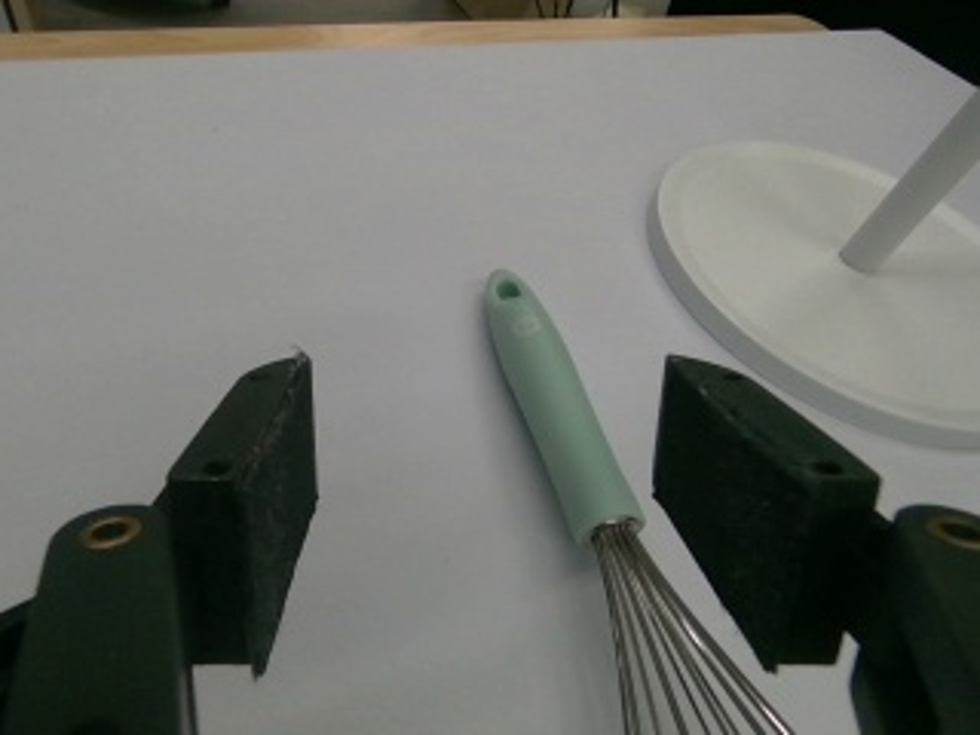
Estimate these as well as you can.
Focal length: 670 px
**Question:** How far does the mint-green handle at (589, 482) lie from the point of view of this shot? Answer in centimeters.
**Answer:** Looks like 20.2 cm.

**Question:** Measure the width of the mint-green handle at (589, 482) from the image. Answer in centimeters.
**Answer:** I'd say 2.2 cm.

